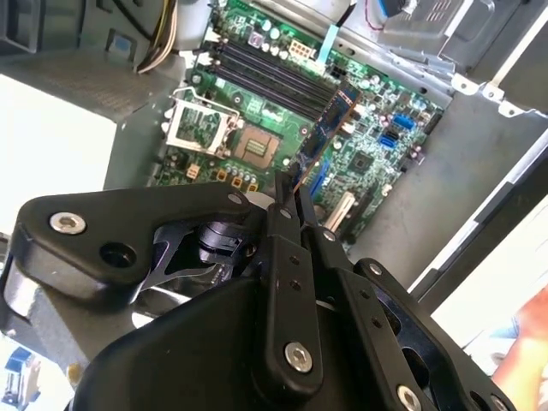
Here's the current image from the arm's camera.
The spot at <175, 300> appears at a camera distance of 28 cm.
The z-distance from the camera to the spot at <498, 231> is 22 cm.
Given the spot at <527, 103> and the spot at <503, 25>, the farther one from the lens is the spot at <503, 25>.
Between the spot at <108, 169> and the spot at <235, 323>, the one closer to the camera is the spot at <235, 323>.
